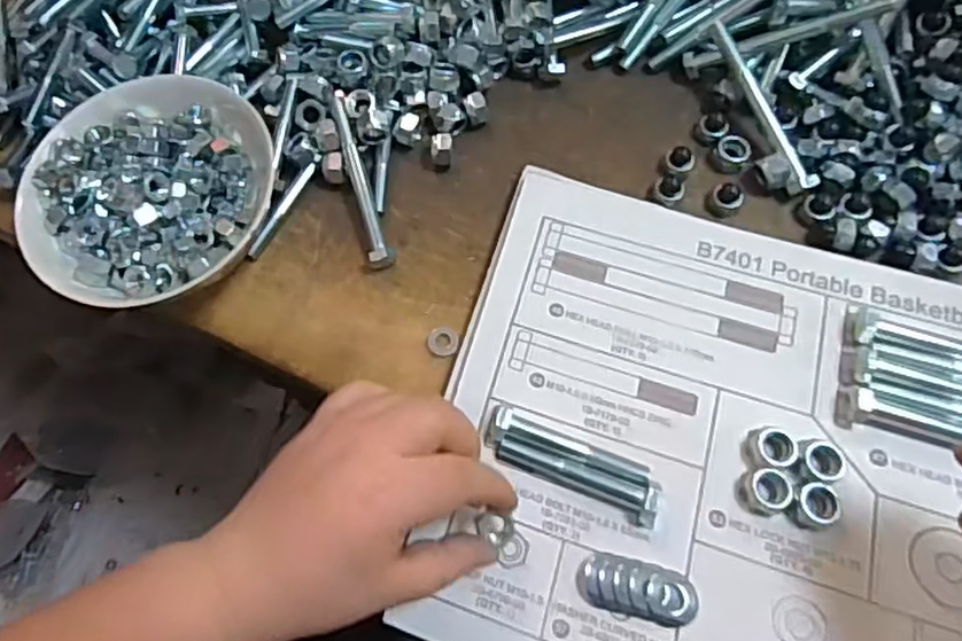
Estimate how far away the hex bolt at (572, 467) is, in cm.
32.8
